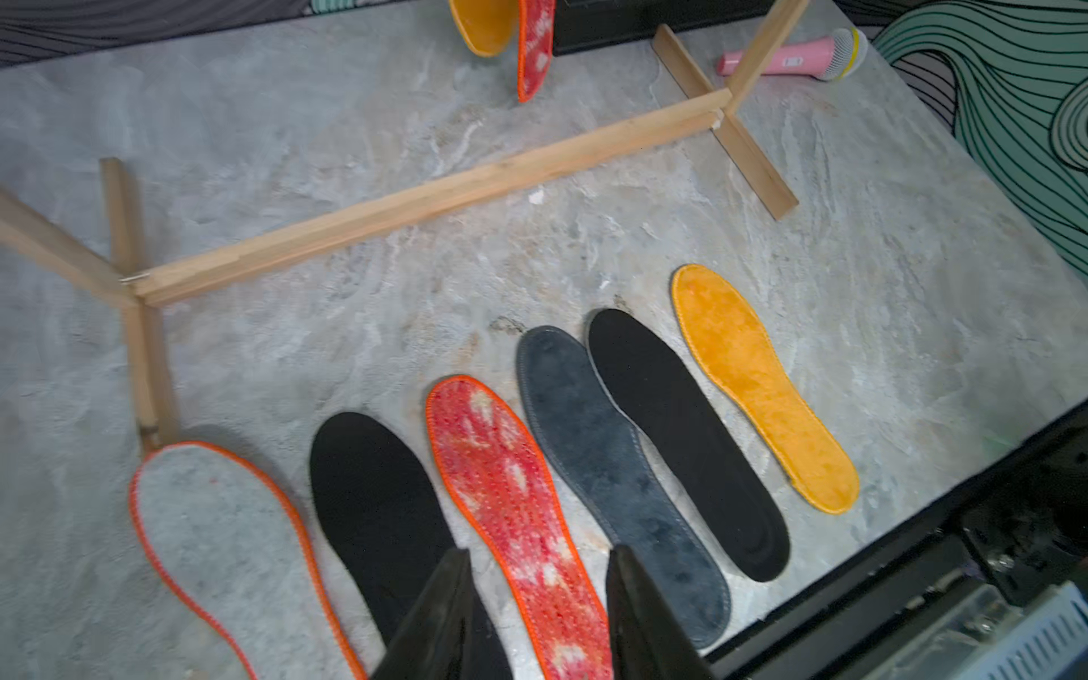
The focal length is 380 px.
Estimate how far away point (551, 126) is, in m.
0.425
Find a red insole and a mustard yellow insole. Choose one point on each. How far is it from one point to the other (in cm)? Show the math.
Red insole: pixel (489, 459), depth ≈ 30.0 cm
Mustard yellow insole: pixel (727, 338), depth ≈ 35.8 cm
Gap across the image ≈ 23.5 cm
Depth gap = 35.8 − 30.0 = 5.8 cm
Distance = √(gap across the image² + depth gap²) = √(23.5² + 5.8²) = 24.2 cm
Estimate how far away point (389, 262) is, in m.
0.352
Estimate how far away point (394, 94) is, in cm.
41.6
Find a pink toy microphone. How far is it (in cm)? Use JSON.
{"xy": [829, 58], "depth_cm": 46.5}
